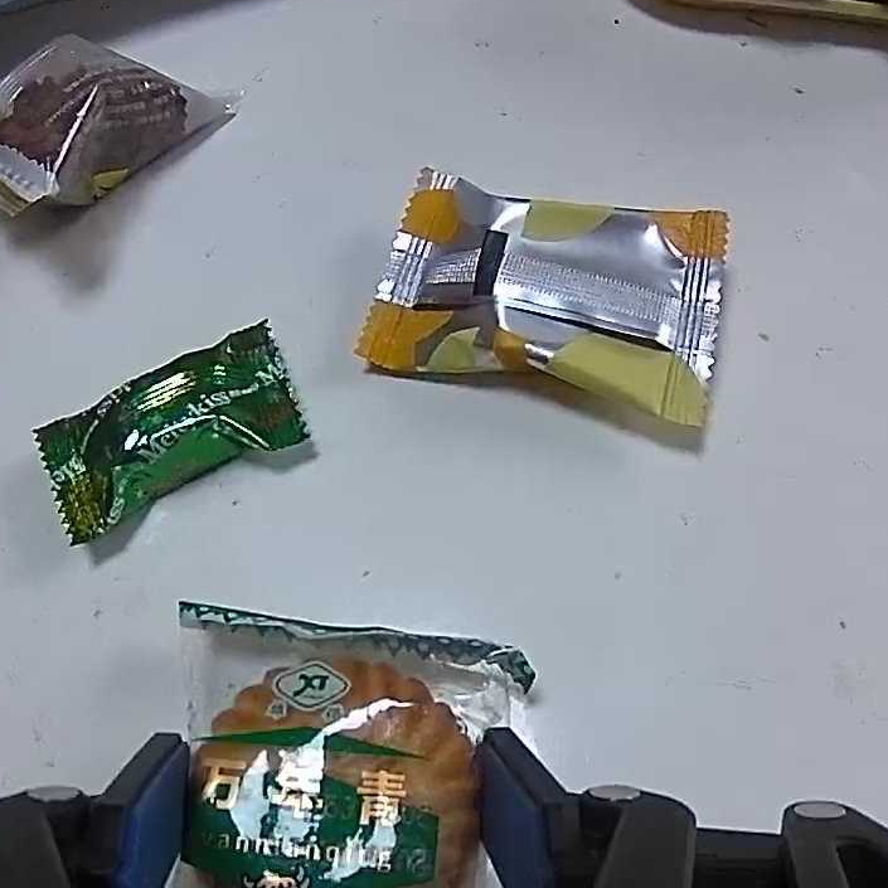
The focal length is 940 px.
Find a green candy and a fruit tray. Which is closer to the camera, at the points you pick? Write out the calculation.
Green candy: pixel (175, 431), depth ≈ 19.6 cm
Fruit tray: pixel (868, 9), depth ≈ 21.7 cm
Depths: 19.6 < 21.7
Answer: green candy
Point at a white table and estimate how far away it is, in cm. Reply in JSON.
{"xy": [881, 582], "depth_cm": 16.9}
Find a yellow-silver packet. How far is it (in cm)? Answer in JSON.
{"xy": [553, 292], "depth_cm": 19.1}
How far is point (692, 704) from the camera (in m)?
0.17
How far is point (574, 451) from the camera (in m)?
0.19
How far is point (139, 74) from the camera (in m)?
0.23
